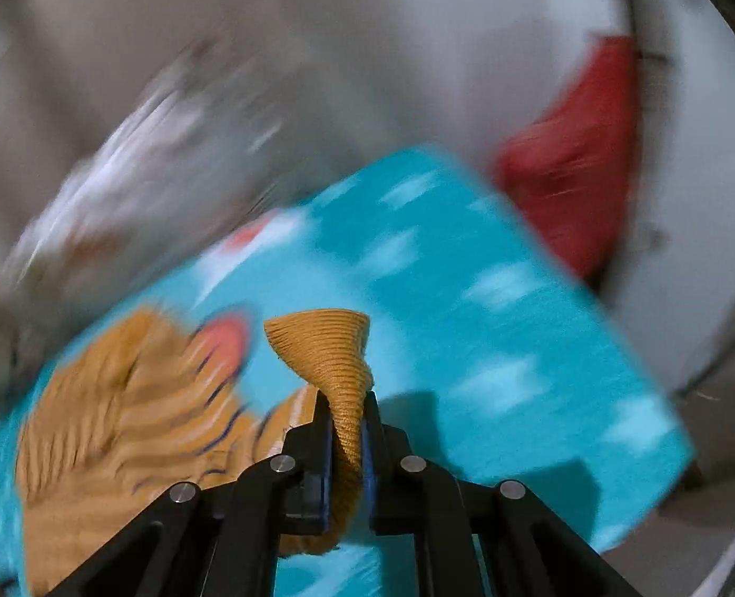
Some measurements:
**Which of the two, the surface at (334, 342) or the surface at (565, 381), is further from the camera?**
The surface at (565, 381)

**Distance from camera: which is greater, the blanket at (479, 364) or the surface at (435, 152)?**
The surface at (435, 152)

**whether the surface at (361, 38) is farther from the viewer than the surface at (234, 231)
Return a boolean.**
False

**Straight-line distance, the blanket at (479, 364) to the surface at (415, 376)?**
Roughly 5.1 cm

